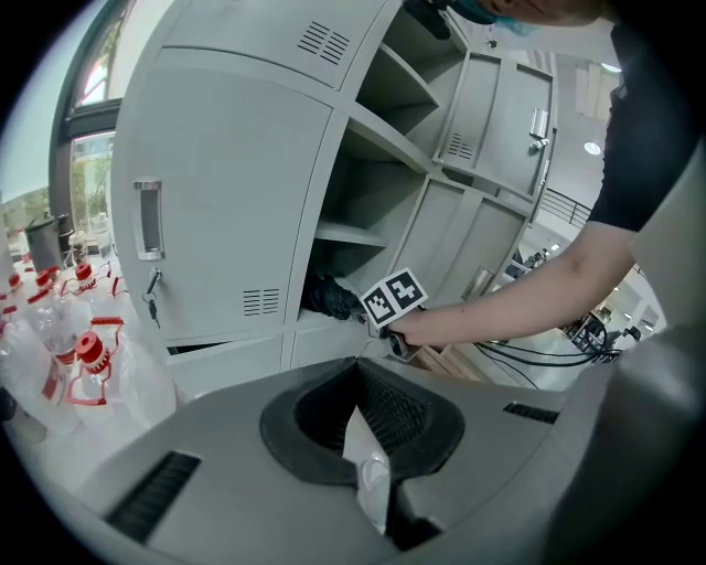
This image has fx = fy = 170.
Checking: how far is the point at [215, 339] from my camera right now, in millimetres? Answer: 272 mm from the camera.
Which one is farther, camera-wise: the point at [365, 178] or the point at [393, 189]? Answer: The point at [365, 178] is the farther one.
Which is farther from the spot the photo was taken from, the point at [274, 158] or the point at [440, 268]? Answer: The point at [440, 268] is the more distant one.
